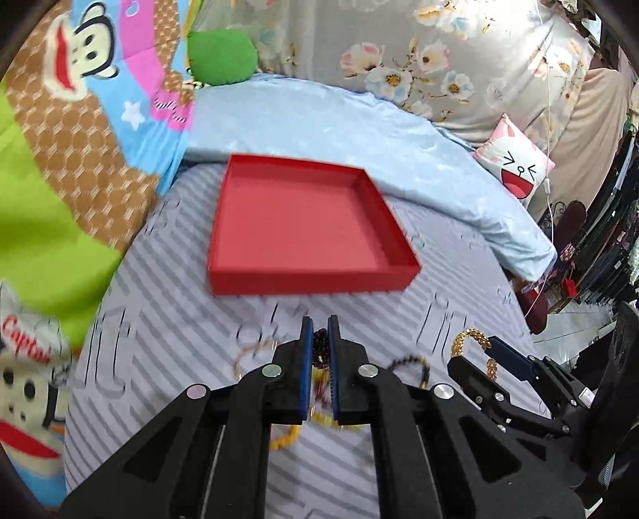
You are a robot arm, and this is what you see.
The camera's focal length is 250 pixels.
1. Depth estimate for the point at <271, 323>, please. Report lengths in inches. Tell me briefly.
The camera is 9.6in from the point at <271, 323>.
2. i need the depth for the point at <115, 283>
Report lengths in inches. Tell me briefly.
Somewhere near 8.3in.
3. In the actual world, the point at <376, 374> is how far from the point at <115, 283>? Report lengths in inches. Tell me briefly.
About 11.4in apart.
